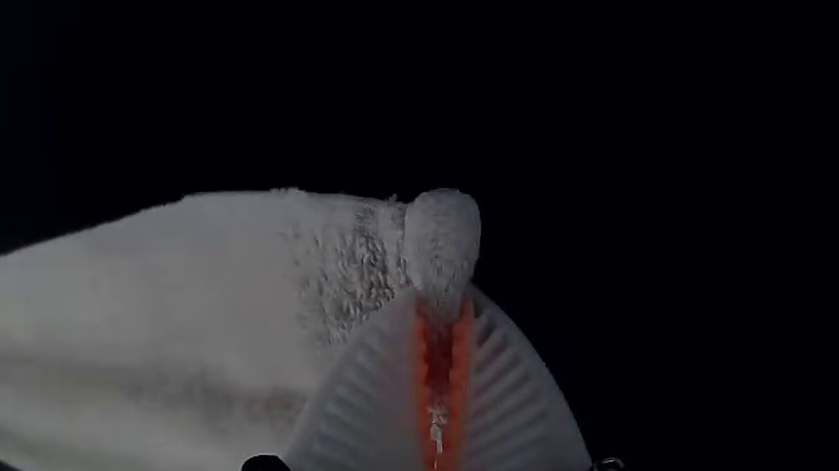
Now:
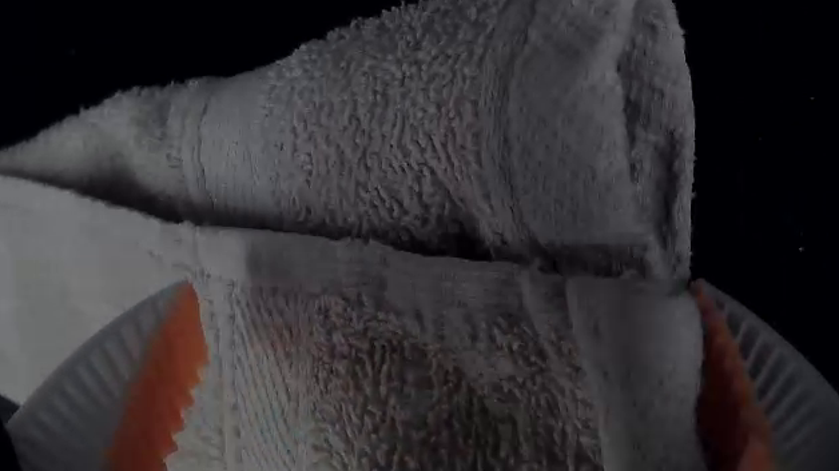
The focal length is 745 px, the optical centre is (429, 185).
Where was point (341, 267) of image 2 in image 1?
out of view
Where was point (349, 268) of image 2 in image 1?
out of view
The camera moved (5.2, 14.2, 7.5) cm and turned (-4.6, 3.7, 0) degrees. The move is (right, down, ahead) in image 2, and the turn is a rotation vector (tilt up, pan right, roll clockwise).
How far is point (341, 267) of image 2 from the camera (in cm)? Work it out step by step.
Match in image 1: out of view, so can't triangulate
Depth ≈ 12.9 cm
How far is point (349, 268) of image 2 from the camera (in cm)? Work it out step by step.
Match in image 1: out of view, so can't triangulate
Depth ≈ 12.8 cm
